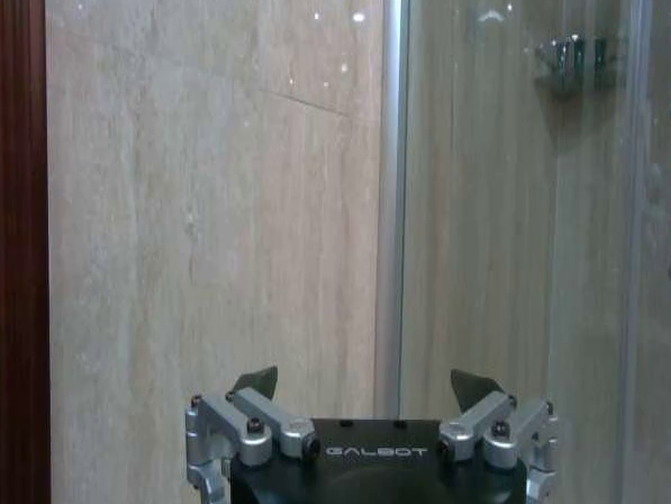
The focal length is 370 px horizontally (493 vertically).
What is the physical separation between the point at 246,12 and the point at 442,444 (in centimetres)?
50.9

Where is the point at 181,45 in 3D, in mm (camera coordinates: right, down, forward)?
(-191, -192, 462)

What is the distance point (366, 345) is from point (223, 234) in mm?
284

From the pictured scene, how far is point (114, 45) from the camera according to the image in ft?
1.387

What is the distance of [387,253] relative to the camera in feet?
2.091

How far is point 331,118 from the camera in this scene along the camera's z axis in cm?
58.3

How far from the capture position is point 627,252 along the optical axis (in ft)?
1.311

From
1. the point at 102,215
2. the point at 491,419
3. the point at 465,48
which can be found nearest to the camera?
the point at 491,419

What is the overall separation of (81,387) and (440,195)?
516mm

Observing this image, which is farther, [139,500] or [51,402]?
[139,500]

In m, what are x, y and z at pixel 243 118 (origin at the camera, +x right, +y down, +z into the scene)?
(-0.126, -0.136, 0.506)

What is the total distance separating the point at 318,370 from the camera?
58.2 cm

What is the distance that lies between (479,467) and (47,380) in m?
0.444

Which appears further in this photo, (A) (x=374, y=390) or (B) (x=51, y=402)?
(A) (x=374, y=390)

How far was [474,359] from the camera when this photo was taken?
0.535 meters

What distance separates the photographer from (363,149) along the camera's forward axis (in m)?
0.619

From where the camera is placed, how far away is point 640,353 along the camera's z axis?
38.9 centimetres

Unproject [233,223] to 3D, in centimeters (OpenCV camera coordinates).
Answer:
(-13.9, -2.9, 50.2)

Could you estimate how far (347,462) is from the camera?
0.115 meters

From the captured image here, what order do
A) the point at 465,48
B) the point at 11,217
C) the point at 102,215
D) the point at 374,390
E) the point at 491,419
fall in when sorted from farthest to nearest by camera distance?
the point at 374,390, the point at 465,48, the point at 102,215, the point at 11,217, the point at 491,419

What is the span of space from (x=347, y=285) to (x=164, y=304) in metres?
0.275

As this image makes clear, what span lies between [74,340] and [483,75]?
58.6cm

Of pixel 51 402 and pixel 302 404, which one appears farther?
pixel 302 404
